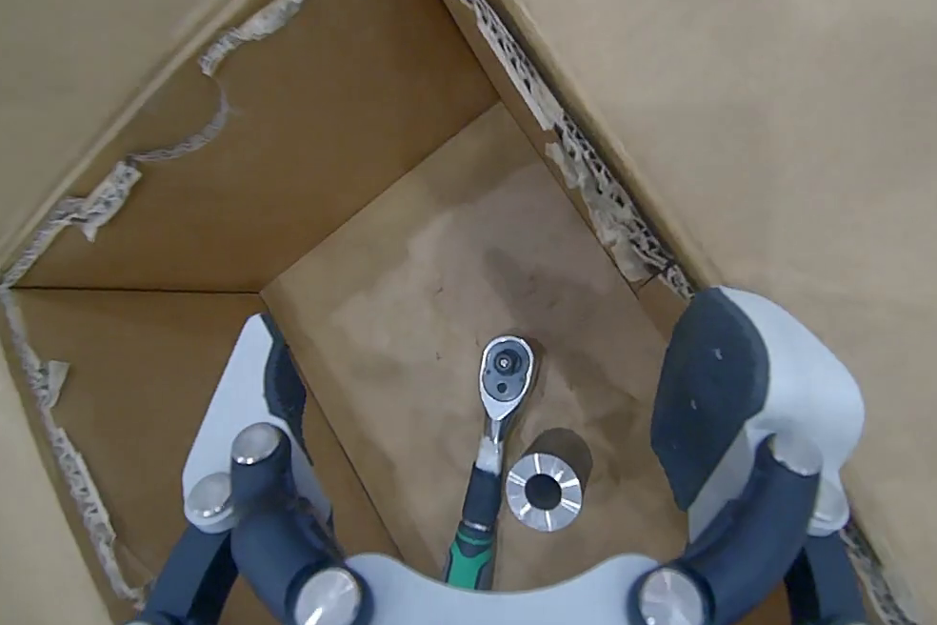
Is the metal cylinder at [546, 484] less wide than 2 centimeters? Nope.
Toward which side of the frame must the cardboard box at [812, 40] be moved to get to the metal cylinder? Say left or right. left
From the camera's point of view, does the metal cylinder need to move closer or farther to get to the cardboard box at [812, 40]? closer
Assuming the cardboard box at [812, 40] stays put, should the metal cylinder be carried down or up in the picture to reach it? up
